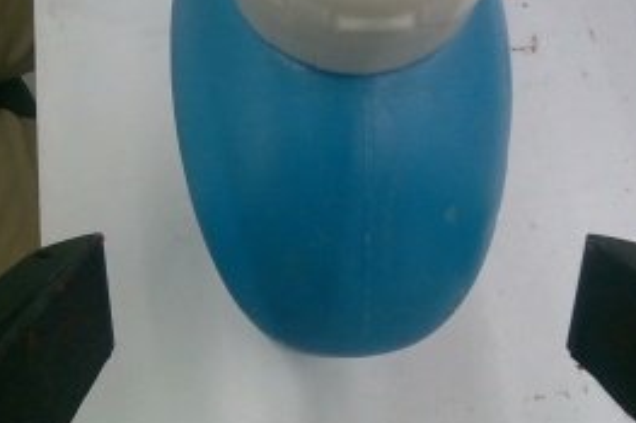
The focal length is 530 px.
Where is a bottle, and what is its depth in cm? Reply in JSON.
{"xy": [342, 68], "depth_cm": 6.0}
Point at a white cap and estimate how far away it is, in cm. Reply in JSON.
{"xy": [356, 3], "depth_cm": 5.2}
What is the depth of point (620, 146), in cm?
24.8
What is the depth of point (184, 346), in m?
0.225
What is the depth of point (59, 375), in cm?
7.8
